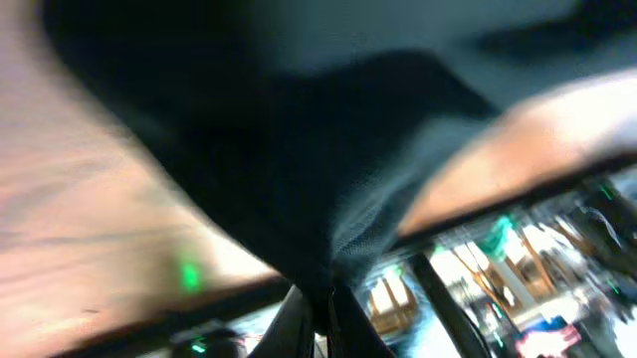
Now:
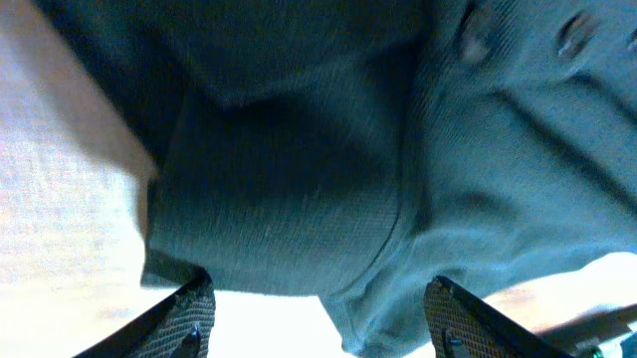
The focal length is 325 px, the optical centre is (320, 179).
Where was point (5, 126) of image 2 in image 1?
out of view
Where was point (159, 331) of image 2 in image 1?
on the gripper
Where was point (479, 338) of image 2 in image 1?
on the gripper
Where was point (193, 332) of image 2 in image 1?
on the gripper
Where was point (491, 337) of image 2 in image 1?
on the gripper
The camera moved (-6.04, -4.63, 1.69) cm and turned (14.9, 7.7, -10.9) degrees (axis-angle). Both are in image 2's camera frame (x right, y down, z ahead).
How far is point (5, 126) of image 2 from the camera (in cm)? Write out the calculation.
Same point in image 1: out of view, so can't triangulate
Depth by eye ≈ 7.6 cm
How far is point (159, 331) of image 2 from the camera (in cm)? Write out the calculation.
Same point in image 1: it moves with the camera, so can't triangulate
Depth by eye ≈ 6.6 cm
